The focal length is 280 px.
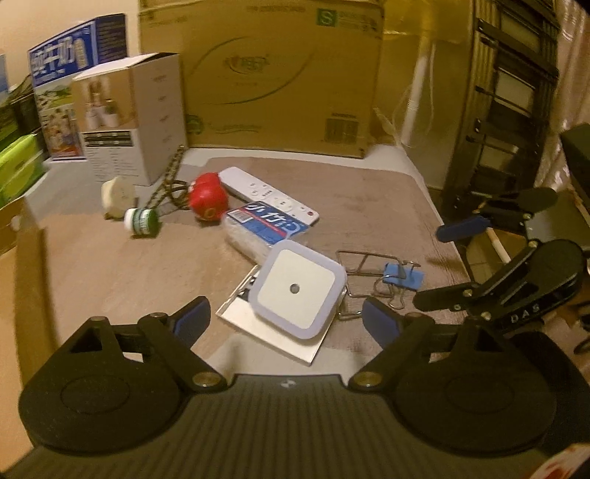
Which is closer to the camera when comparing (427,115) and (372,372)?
(372,372)

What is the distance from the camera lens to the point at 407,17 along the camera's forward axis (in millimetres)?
575

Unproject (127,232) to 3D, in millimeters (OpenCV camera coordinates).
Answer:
(-192, 0, 292)

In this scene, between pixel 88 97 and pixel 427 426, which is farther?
pixel 88 97

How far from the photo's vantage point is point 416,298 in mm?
192

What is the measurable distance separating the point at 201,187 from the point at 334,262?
18.1 cm

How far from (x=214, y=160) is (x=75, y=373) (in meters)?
0.42

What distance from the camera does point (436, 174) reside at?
987mm

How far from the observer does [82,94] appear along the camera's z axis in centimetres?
27.4

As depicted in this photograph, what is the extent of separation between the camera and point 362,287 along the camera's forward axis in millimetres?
258

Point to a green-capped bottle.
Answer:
(142, 220)

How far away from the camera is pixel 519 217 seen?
0.17m

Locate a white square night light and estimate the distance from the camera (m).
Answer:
(298,289), 0.204 m

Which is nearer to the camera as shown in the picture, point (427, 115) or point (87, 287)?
point (87, 287)

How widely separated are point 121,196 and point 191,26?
0.28 m

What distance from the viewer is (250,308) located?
23.2cm

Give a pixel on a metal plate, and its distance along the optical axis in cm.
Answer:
(273, 331), 21.5 cm

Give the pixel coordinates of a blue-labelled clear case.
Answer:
(264, 227)

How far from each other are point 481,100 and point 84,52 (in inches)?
43.55

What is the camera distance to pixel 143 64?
0.902 ft

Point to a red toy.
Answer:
(208, 200)

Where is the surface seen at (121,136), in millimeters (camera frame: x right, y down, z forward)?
(-232, -134, 317)

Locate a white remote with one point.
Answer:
[267,193]
